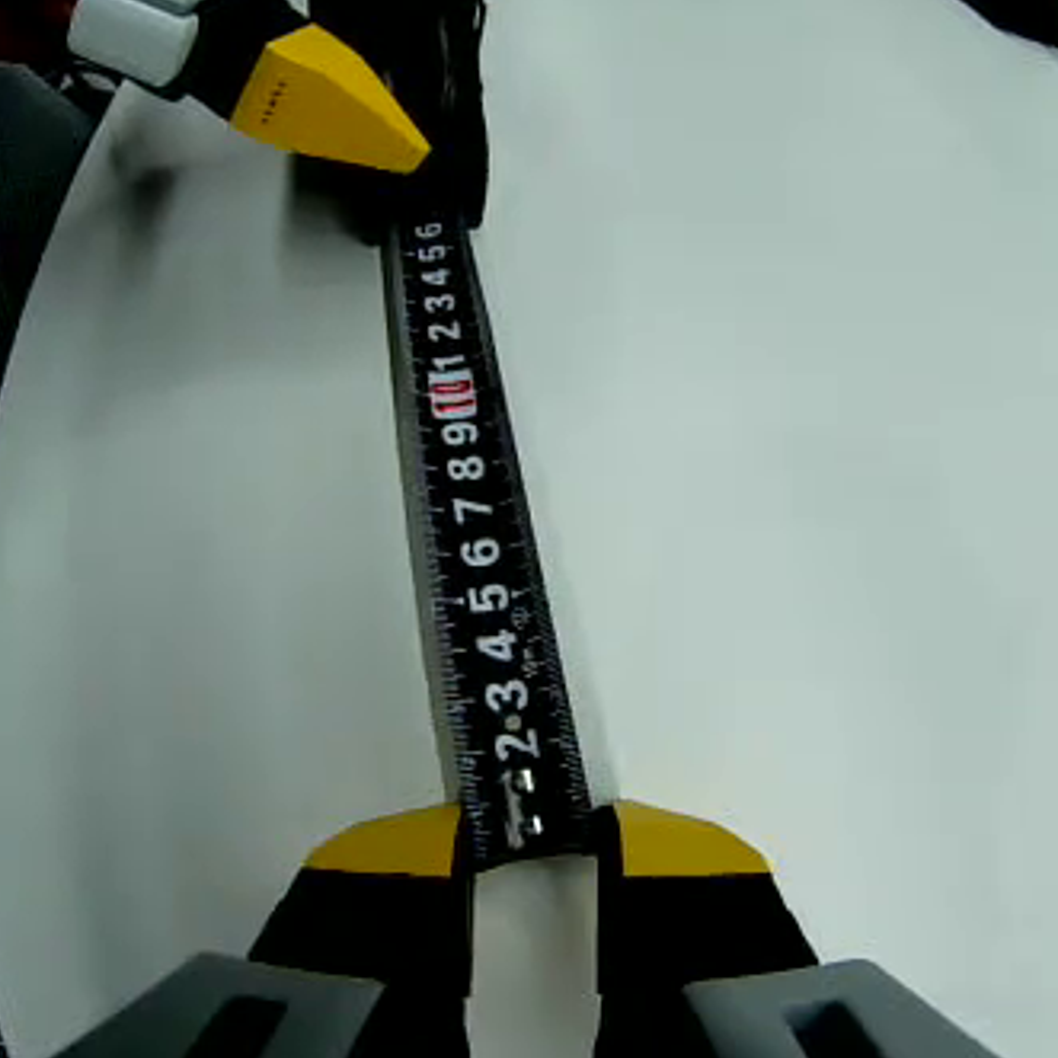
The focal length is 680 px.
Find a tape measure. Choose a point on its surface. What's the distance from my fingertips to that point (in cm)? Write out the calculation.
Where the fingertips would meet: at (556, 778), depth ≈ 12.5 cm
Tape measure: at (490, 650), depth ≈ 11.8 cm
Forward = object depth - fingertip depth = 11.8 - 12.5 = -0.7 cm
Right of the fingertips ≈ -1.2 cm
Down from the fingertips ≈ -2.9 cm
Total distance = √(forward² + right² + down²) = √((-0.7)² + (-1.2)² + (-2.9)²) = 3.2 cm
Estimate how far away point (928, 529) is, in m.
0.150
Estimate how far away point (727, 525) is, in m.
0.152
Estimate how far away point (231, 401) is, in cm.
17.1
